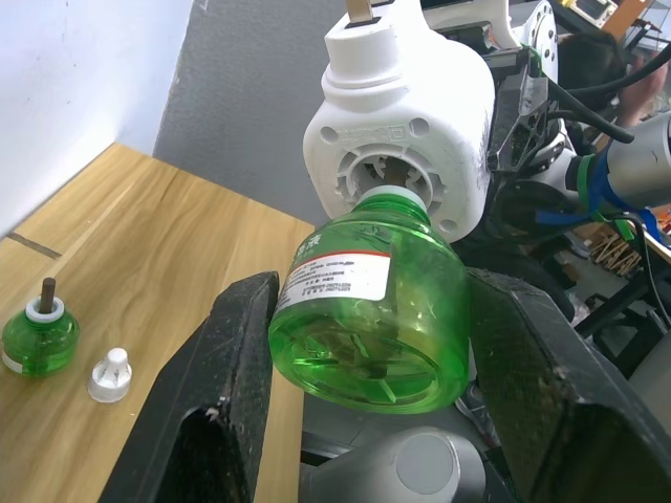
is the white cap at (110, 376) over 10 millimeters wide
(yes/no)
Yes

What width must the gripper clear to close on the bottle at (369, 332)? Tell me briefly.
In reality, the bottle at (369, 332) is 1.6 inches wide.

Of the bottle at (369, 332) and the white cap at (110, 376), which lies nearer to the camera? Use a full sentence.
Looking at the bottle at (369, 332) and the white cap at (110, 376), the camera sits closer to the bottle.

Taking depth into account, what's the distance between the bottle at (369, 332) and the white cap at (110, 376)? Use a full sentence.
A string stretched from the bottle at (369, 332) to the white cap at (110, 376) would measure 10.8 inches.

